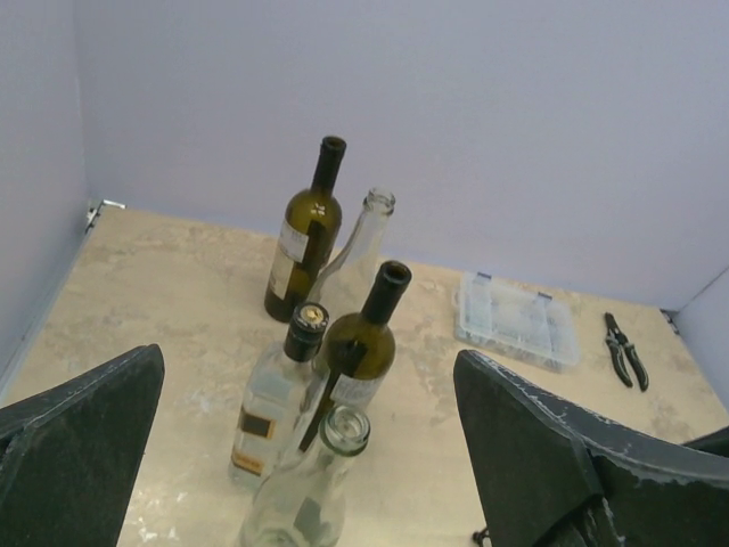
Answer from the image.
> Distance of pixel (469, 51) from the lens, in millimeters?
691 millimeters
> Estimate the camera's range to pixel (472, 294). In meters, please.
0.862 meters
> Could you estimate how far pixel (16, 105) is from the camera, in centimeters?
53.0 centimeters
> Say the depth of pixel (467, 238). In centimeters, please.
91.6 centimeters
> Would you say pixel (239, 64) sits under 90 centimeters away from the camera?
yes
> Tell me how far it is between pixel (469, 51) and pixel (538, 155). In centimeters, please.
21.3 centimeters
